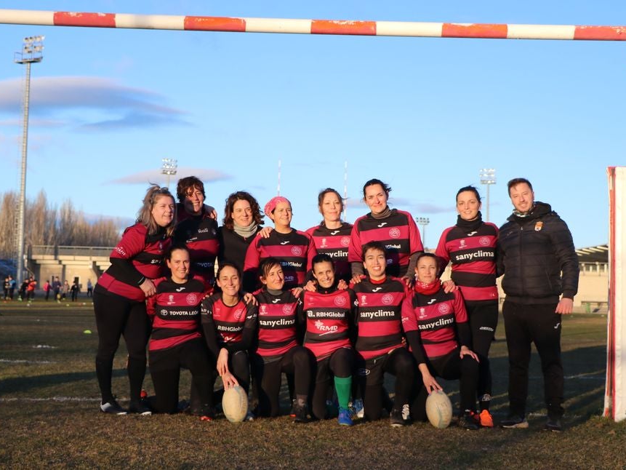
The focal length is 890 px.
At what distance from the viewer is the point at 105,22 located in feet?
24.6

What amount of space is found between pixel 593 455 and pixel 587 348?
1152 centimetres

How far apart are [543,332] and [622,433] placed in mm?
893

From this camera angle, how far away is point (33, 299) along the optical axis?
4682 centimetres

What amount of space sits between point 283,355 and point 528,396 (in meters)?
2.88

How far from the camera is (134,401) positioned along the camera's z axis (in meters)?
7.00

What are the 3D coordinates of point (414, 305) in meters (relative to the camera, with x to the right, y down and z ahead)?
(0.79, 0.54, 6.90)

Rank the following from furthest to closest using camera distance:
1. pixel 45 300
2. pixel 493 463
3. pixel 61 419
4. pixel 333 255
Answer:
pixel 45 300 > pixel 333 255 > pixel 61 419 > pixel 493 463

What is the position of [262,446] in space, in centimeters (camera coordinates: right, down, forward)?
(-32, 134, 563)

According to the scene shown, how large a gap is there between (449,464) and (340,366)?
1.73 meters

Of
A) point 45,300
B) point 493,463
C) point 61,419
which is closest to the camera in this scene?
point 493,463

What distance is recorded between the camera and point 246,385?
6.90 meters

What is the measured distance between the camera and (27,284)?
44238 mm

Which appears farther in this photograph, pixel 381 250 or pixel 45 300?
pixel 45 300

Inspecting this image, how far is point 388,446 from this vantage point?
571 centimetres

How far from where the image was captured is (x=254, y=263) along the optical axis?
7.45 m

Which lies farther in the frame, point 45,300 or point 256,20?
point 45,300

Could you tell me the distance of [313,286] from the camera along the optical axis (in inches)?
274

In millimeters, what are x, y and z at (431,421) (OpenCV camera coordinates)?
(868, 1368, 6540)

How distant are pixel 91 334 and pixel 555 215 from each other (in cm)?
1315

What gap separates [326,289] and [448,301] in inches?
37.2

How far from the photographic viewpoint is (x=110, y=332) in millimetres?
7058

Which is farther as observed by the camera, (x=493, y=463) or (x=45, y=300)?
(x=45, y=300)
